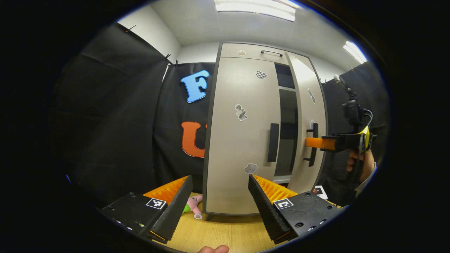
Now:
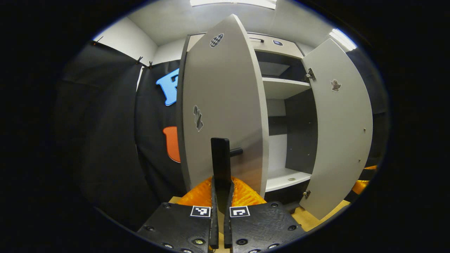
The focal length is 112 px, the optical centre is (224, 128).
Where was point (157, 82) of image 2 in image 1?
[182, 80]
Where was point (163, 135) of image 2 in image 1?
[180, 129]
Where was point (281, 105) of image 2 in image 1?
[292, 113]
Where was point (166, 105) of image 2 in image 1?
[187, 102]
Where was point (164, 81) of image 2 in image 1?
[188, 80]
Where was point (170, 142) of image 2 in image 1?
[186, 136]
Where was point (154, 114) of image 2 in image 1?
[175, 108]
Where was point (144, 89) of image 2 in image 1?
[168, 84]
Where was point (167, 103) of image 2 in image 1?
[189, 100]
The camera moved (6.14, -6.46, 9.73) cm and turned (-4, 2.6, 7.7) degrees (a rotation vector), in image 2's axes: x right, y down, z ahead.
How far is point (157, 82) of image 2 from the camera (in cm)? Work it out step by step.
In image 1: (182, 80)
Lens distortion: too large to triangulate
Depth ~ 72.1 cm
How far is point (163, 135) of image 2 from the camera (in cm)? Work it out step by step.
In image 1: (180, 129)
Lens distortion: too large to triangulate
Depth ~ 72.1 cm
